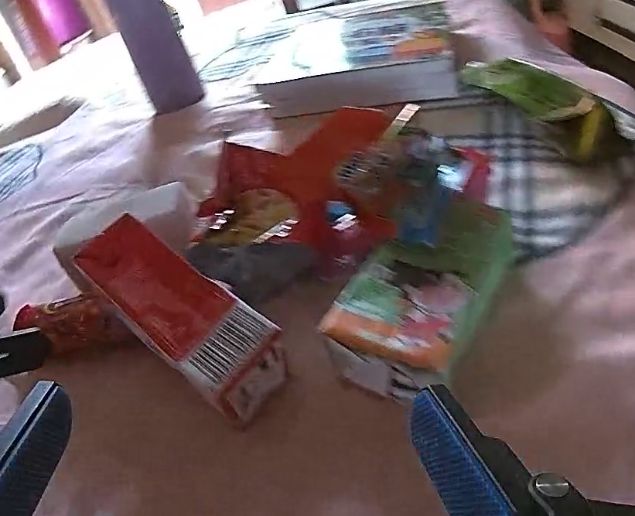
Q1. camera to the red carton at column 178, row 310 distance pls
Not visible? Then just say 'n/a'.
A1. 16.0 cm.

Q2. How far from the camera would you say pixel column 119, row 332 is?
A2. 21.5 cm.

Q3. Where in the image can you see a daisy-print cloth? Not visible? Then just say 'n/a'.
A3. n/a

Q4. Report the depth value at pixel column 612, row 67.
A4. 119.2 cm.

